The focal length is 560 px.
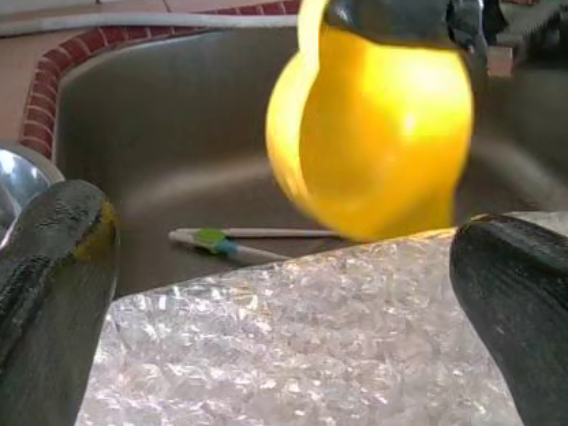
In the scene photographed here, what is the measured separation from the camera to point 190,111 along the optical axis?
47.0 cm

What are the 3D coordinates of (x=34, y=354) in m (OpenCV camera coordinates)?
(-0.030, 0.017, 0.064)

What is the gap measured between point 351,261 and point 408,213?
0.140m

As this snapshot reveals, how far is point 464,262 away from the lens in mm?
102

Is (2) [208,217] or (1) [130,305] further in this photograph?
(2) [208,217]

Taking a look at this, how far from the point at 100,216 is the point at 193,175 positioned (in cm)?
41.4

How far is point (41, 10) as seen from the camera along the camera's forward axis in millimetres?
468

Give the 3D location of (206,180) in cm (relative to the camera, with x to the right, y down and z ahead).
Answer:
(-7.2, -3.0, 50.3)

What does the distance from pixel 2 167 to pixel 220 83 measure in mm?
267

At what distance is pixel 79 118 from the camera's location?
1.272ft

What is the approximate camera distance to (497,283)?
91mm

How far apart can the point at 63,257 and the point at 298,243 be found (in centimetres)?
39.0

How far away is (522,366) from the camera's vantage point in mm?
85

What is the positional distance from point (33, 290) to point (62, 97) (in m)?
0.337

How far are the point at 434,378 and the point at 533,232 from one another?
5.5cm

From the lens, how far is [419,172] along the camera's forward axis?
30.0cm

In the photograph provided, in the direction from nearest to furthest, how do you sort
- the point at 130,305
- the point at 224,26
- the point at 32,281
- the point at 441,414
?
1. the point at 32,281
2. the point at 441,414
3. the point at 130,305
4. the point at 224,26

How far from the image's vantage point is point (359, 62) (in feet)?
0.927

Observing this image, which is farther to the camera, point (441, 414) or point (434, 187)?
point (434, 187)

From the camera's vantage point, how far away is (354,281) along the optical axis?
159mm

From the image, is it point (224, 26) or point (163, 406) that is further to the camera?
point (224, 26)

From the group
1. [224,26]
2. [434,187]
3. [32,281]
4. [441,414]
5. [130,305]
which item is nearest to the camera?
[32,281]

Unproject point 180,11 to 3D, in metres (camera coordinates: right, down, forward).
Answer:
(-0.089, -0.173, 0.462)
